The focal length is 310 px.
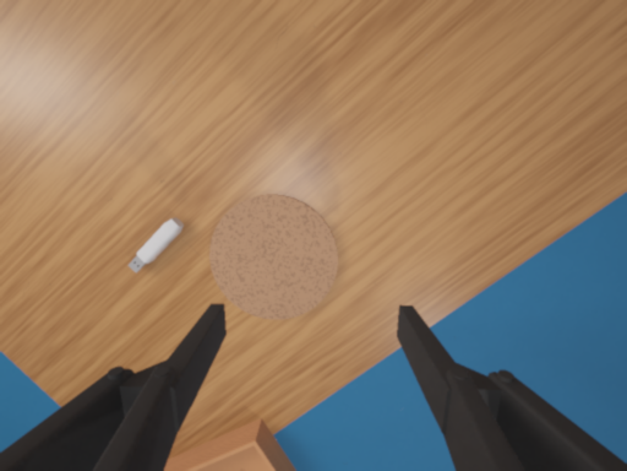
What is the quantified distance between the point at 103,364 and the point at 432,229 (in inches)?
11.15

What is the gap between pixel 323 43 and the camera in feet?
0.656

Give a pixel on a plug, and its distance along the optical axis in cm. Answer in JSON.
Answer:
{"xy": [157, 243], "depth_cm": 22.4}

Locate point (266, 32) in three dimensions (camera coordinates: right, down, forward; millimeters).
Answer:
(-30, -129, 201)

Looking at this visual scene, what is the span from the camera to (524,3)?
0.620 feet

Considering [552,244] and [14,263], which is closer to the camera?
[552,244]

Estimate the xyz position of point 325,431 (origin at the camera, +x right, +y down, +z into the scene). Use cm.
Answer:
(1.0, 16.2, 26.1)

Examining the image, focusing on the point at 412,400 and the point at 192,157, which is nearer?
the point at 192,157

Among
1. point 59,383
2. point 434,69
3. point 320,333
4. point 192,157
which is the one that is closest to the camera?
point 434,69

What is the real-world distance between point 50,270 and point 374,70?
0.921ft

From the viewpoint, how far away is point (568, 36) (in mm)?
191

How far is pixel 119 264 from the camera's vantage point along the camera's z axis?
241 millimetres

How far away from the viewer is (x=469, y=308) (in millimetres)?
232

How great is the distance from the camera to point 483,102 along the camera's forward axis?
0.662 ft

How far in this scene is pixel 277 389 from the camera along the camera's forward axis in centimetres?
25.5

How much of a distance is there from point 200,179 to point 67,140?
98 mm

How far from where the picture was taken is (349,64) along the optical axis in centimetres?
20.2

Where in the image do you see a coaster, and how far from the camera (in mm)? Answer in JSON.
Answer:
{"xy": [273, 256], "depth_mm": 228}

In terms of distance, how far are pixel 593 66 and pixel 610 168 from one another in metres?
0.065
